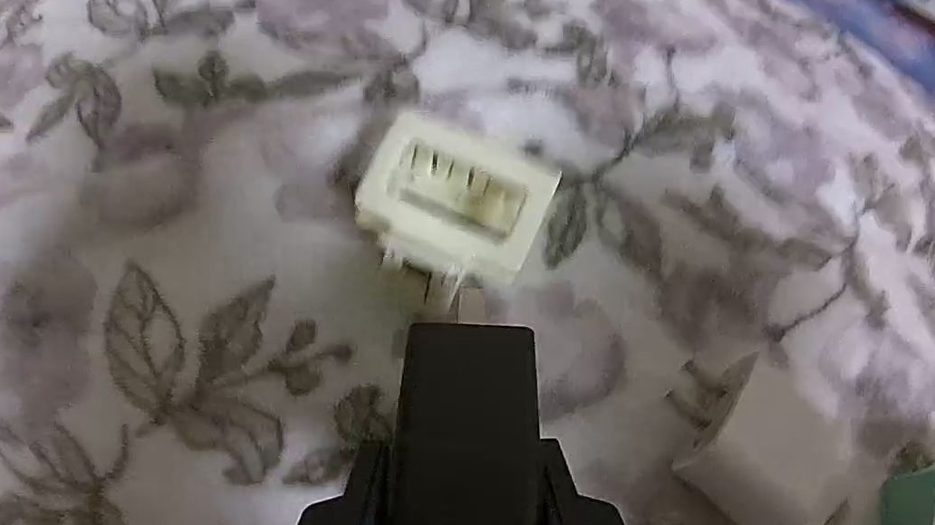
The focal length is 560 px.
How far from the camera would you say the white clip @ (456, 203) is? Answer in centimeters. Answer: 15.3 centimeters
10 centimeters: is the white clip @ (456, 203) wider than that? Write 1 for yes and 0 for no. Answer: 0
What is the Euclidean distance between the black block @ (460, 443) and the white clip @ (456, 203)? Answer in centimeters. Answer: 7.5 centimeters
